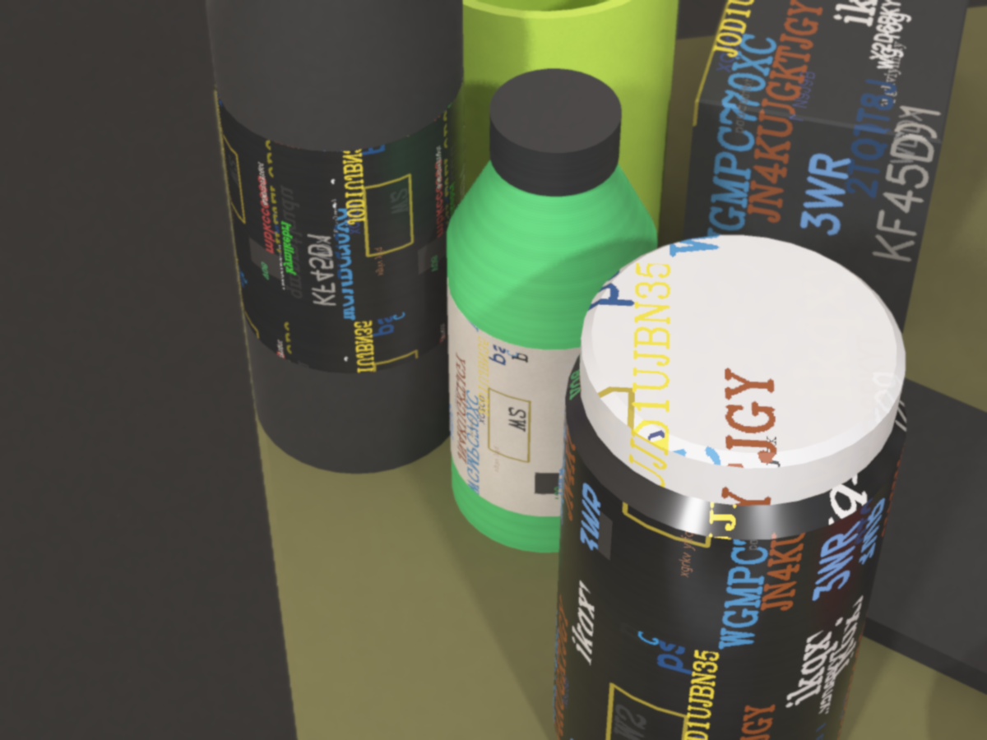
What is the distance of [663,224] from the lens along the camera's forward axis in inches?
24.87

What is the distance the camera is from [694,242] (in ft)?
1.402

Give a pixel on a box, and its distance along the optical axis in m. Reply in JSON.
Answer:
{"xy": [827, 130], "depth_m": 0.553}

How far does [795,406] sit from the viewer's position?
1.299 feet

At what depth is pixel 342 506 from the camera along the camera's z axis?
55.5 cm

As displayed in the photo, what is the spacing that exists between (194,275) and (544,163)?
4.881 ft

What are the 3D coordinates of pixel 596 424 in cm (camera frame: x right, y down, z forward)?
(2.0, 1.1, 40.7)

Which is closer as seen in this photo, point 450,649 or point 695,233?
point 450,649

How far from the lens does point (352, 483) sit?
0.560 metres

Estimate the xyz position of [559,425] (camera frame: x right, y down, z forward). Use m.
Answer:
(0.016, 0.014, 0.508)

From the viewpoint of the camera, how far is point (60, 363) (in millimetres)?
1840

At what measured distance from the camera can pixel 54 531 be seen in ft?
5.606

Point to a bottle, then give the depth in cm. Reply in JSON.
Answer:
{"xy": [531, 293], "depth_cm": 47.8}

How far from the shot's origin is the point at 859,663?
520mm

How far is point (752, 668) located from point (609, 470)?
5.7 centimetres

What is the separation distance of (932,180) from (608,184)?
12.3 centimetres

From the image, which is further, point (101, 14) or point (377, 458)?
point (101, 14)

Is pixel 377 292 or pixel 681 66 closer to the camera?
pixel 377 292

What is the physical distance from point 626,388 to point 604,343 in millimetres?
13
